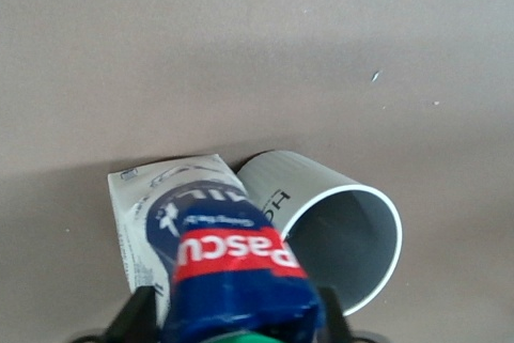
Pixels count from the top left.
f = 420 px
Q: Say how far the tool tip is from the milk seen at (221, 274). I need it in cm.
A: 4.3
